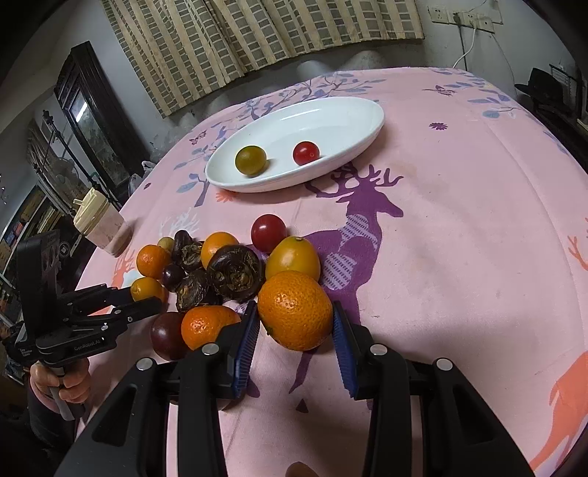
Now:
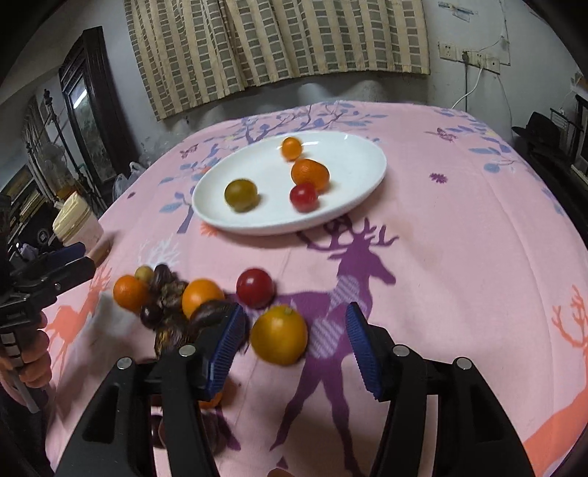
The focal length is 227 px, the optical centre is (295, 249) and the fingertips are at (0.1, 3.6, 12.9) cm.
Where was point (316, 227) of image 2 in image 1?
[324, 176]
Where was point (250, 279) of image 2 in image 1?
[264, 224]
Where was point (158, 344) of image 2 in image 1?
[180, 299]
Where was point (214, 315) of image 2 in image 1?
[229, 257]
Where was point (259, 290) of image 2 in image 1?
[273, 234]
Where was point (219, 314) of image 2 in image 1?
[233, 256]
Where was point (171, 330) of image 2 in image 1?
[191, 283]
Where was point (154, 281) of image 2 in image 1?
[174, 247]
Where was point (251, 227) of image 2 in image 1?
[263, 182]
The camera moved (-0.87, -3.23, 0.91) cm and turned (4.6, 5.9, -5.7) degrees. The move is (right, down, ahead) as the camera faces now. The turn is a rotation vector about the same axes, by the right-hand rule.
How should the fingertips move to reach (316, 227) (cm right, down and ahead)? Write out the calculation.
In image 1: (324, 176)
Lens distortion: too large to triangulate
Depth by eye ≈ 22.7 cm
Right of the camera = (x - centre x) * depth / focal length = (316 - 295) * 22.7 / 227 = 2.1 cm
Down from the camera = (y - centre y) * depth / focal length = (227 - 249) * 22.7 / 227 = -2.2 cm
Offset = (right, down, depth) - fingertips = (2.1, -2.2, 22.7) - (0.1, 3.6, 12.9) = (2.0, -5.8, 9.8) cm
If I closed now, would that point be between the fingertips? no
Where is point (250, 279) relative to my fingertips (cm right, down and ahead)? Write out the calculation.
In image 1: (264, 224)
Lens distortion: small
Corrected for the turn = (264, 224) rotated by (-4.6, -5.9, 5.7) degrees = (242, 238)
Shift in y = 238 - 279 = -41 px
Pixels from centre = 238 - 249 = -11 px
Depth = (focal length * move down - pixels from centre * move ahead) / shift = (227 * (-3.23) - (-11) * 0.91) / (-41) = (-733.21 - (-10.01)) / (-41) = -723.2 / (-41) = 17.6 cm
Right of the camera = (x - centre x) * depth / focal length = (250 - 295) * 17.6 / 227 = -3.5 cm
Down from the camera = (y - centre y) * depth / focal length = (279 - 249) * 17.6 / 227 = 2.3 cm
Offset = (right, down, depth) - fingertips = (-3.5, 2.3, 17.6) - (0.1, 3.6, 12.9) = (-3.6, -1.3, 4.7) cm
If I closed now, would that point be between the fingertips? no
